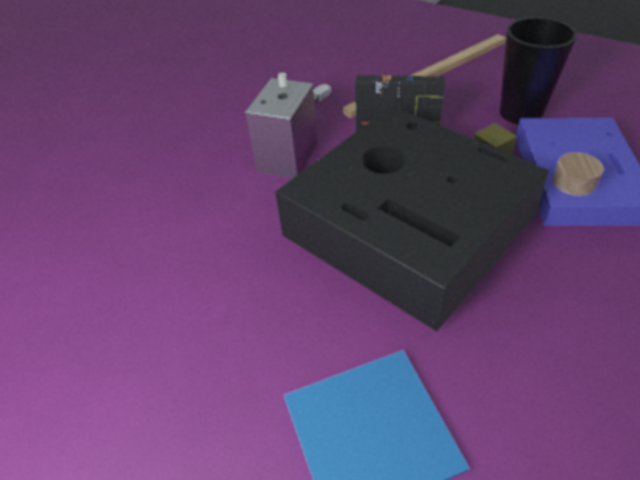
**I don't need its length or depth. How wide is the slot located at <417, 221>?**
1.5 cm

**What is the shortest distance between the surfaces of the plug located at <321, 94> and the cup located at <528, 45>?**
20.1 cm

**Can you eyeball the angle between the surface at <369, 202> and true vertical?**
90°

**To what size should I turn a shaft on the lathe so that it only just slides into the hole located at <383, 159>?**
4.0 cm

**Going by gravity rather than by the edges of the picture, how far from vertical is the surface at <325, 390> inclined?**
90°

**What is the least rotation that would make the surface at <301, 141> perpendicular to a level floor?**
0°

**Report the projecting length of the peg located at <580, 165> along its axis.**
1.9 cm

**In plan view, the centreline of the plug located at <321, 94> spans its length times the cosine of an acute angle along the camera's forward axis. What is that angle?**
44°

